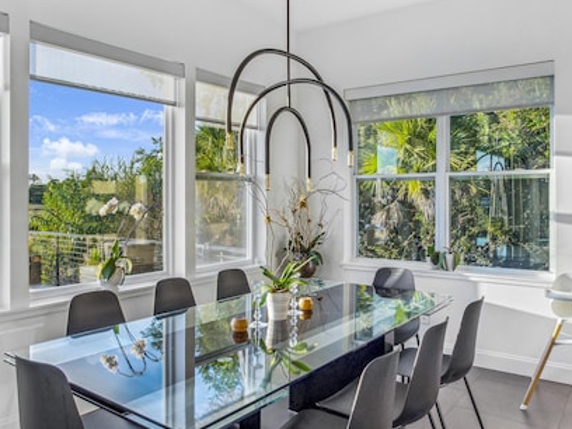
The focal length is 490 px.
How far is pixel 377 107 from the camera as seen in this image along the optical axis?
4.82 metres

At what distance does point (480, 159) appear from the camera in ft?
14.3

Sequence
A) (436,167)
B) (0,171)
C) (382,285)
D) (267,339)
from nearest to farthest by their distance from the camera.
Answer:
(267,339)
(0,171)
(382,285)
(436,167)

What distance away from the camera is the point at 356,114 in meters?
4.94

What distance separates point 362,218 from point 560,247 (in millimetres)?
1792

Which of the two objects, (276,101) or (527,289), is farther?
(276,101)

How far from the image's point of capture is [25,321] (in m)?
2.93

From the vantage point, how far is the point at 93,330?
2.67 metres

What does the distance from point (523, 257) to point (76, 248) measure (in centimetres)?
354

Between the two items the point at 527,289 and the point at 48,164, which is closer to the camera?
the point at 48,164

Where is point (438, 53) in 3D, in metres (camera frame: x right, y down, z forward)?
(1.36, -1.45, 4.39)

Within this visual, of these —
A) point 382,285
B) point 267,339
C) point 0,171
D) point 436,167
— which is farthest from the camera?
point 436,167

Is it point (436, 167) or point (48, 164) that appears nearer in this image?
point (48, 164)

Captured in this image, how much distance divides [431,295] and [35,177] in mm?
2721

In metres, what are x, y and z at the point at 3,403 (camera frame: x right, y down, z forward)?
(-1.64, 1.09, 2.86)

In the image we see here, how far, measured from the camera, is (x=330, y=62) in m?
5.00

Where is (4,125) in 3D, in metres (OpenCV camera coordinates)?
(-1.67, -0.53, 2.86)

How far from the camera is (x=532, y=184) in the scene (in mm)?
4139

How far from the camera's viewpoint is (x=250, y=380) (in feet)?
6.04

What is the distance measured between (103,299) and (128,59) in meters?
1.74

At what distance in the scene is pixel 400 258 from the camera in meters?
4.83

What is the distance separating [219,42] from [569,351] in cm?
379

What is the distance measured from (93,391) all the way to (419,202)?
360 cm
